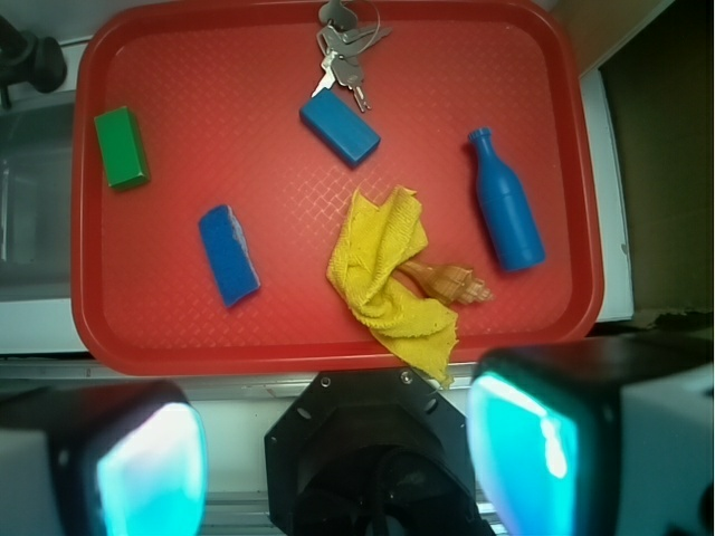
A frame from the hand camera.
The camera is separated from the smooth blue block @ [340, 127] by 28.4cm.
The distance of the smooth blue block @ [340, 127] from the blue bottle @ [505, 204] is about 13.8cm.
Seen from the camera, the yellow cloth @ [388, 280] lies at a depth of 27.6cm.
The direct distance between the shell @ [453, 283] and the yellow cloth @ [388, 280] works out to 4.7cm.
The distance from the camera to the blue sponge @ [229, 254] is 27.5cm.
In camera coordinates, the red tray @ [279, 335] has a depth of 28.4cm.
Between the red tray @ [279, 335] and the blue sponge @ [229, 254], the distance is 7.3cm.
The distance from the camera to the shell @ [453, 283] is 26.3cm.
